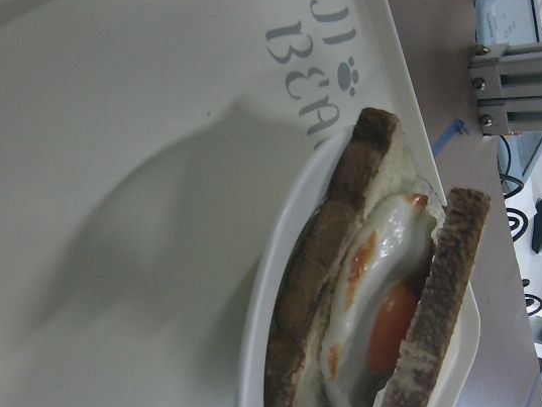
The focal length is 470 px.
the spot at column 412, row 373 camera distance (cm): 15
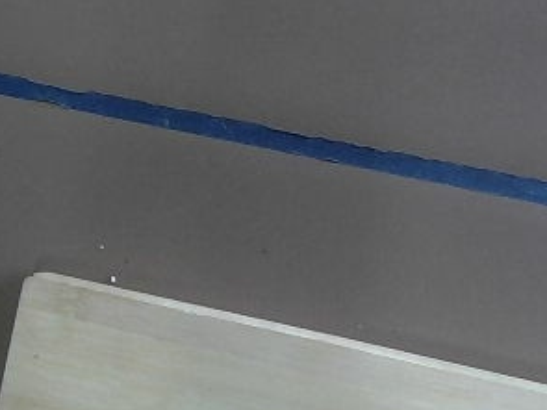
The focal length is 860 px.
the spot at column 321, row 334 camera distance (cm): 38
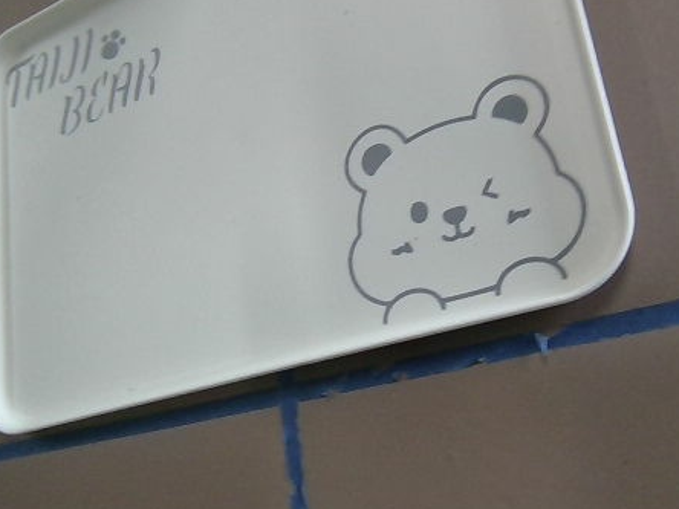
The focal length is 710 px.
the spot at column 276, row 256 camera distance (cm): 36
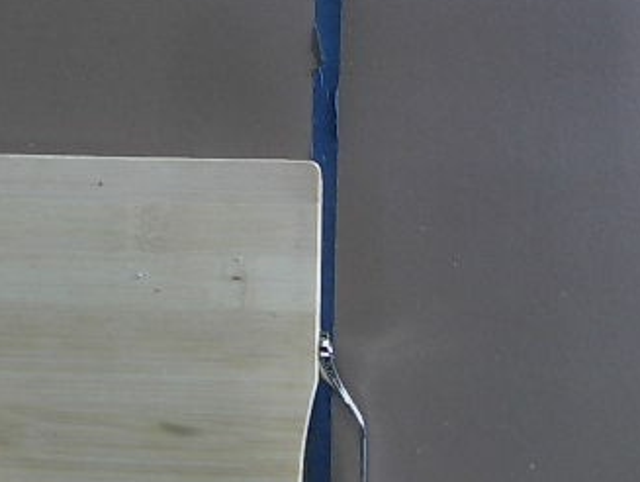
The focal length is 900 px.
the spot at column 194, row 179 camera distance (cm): 33
